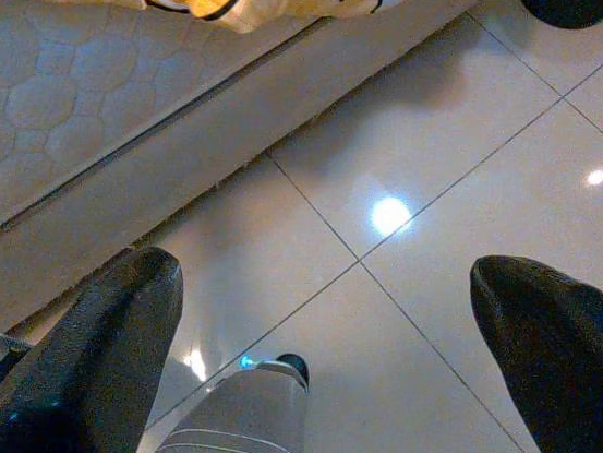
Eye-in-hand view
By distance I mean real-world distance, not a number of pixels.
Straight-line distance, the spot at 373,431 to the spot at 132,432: 25.5 inches.
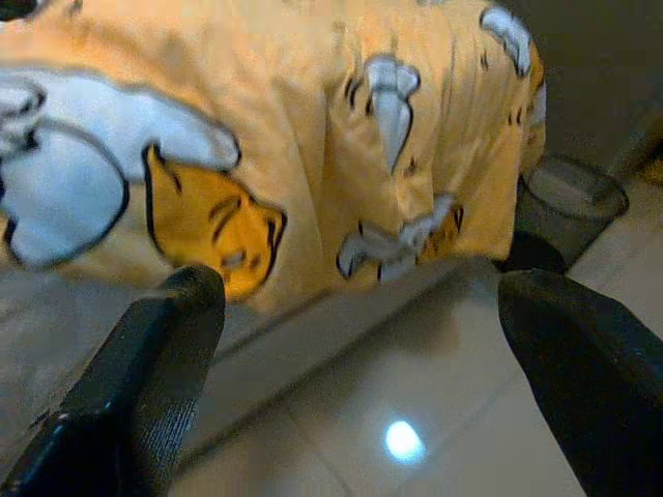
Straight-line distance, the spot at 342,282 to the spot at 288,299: 7.0 inches.
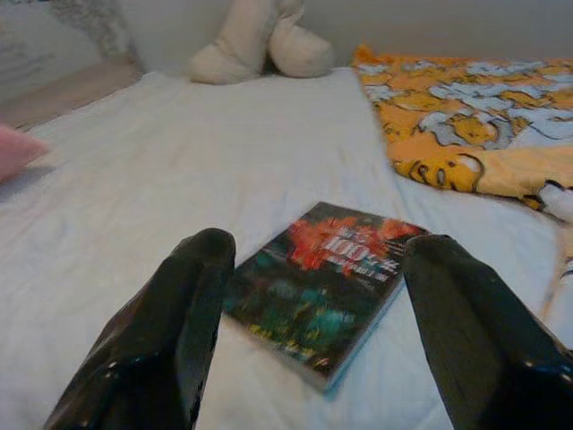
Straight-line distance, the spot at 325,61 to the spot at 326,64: 0.4 inches.
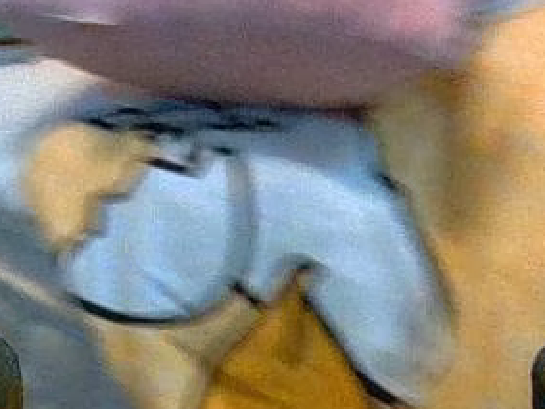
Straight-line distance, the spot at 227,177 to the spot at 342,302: 3.4 inches.
